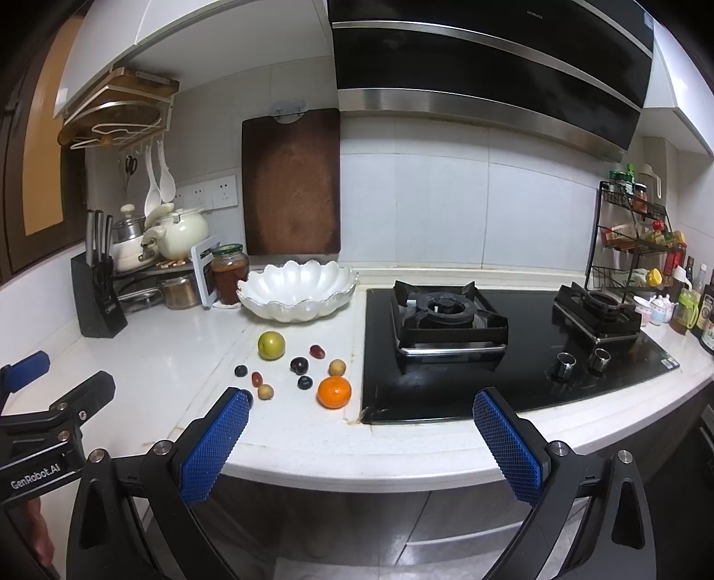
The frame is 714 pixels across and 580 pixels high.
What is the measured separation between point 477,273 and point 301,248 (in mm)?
499

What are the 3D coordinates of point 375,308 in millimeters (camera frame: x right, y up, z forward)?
(32, -3, 621)

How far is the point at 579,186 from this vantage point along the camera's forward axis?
0.609 metres

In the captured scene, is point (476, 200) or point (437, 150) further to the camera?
point (476, 200)

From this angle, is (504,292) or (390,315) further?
(504,292)

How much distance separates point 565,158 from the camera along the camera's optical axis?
0.577 m

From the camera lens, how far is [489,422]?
9.2cm

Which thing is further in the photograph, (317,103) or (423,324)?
(317,103)

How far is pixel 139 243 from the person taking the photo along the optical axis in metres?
0.570

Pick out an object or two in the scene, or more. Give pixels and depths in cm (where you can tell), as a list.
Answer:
- green apple (271, 345): 43.4 cm
- empty white scalloped bowl (298, 290): 70.9 cm
- black gas stove (491, 339): 44.3 cm
- spice rack (634, 241)

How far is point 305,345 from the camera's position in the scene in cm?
49.2

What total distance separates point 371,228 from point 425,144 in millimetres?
272

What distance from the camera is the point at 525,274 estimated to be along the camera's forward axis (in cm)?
73.0

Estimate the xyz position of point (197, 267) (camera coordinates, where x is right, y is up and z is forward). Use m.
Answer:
(-0.393, 0.094, 0.574)

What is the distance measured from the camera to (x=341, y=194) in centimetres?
68.0

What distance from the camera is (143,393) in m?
0.345

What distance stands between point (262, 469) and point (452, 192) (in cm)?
72.9

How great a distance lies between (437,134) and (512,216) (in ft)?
1.032
